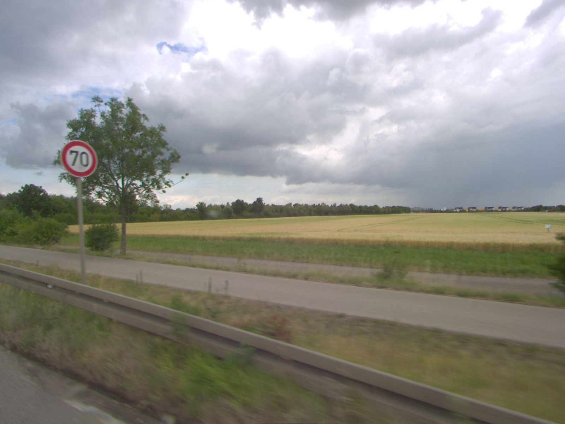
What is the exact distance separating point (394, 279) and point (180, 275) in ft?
19.0

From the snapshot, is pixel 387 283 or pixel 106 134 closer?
pixel 387 283

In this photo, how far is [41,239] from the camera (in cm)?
2060

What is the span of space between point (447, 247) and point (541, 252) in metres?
4.27

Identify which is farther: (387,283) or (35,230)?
(35,230)

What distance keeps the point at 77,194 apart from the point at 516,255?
20314mm

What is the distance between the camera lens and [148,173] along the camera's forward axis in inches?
661

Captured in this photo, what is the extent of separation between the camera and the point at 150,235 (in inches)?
1373

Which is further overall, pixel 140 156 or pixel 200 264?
pixel 140 156

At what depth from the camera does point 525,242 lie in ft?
57.1

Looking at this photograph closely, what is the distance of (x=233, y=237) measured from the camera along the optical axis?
93.1 ft

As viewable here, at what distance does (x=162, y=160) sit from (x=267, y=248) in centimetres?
894

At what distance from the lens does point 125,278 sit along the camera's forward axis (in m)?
9.14

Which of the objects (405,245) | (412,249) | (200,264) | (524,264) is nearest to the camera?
(200,264)

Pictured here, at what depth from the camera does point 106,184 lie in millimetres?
15972

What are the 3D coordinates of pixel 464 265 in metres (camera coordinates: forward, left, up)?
(13.72, -7.37, -2.08)

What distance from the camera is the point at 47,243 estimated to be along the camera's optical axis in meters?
19.3

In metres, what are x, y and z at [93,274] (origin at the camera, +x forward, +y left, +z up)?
(9.83, 5.26, -1.69)

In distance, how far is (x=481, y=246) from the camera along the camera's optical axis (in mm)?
18278

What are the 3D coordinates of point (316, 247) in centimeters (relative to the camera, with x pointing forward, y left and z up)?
(2122, -213, -211)

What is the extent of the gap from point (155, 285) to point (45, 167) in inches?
148

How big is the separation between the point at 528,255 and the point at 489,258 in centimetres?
209

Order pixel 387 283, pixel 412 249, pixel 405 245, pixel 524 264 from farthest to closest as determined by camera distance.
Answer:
pixel 405 245 > pixel 412 249 > pixel 524 264 > pixel 387 283
